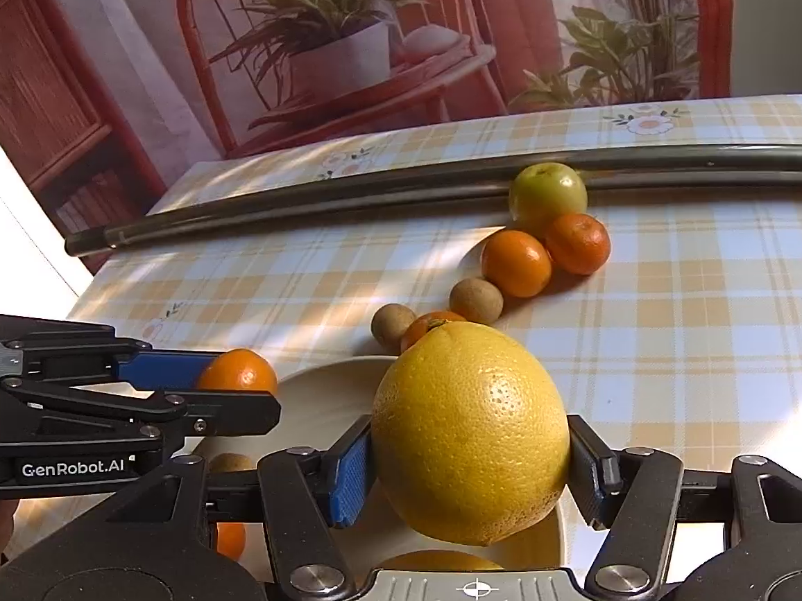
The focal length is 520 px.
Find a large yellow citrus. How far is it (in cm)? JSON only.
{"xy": [469, 423], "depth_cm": 11.1}
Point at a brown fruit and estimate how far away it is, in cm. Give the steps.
Location: (473, 298)
Endpoints: (452, 288), (501, 312)
Apparent size = √((501 − 452)² + (312 − 288)²) = 55 px
Real size ≈ 2.9 cm
Distance = focal length × real size / apparent size = 520 × 2.9 / 55 = 27.4 cm
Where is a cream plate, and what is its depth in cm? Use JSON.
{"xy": [322, 401], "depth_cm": 25.4}
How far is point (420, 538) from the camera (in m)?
0.20
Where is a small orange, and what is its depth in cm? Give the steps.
Location: (515, 263)
Endpoints: (487, 239), (545, 286)
Apparent size = √((545 − 487)² + (286 − 239)²) = 75 px
Real size ≈ 4.0 cm
Distance = focal length × real size / apparent size = 520 × 4.0 / 75 = 27.7 cm
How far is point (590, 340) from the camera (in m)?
0.26
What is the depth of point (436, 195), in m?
0.36
